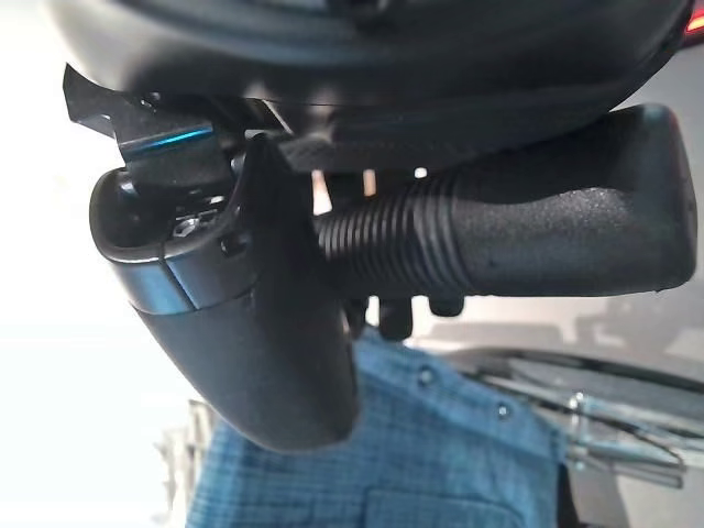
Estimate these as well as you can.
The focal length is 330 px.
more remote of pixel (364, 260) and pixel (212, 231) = Pixel (364, 260).
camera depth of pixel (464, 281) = 7 cm.
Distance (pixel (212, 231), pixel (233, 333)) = 2 cm.
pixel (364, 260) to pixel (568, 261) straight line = 4 cm.
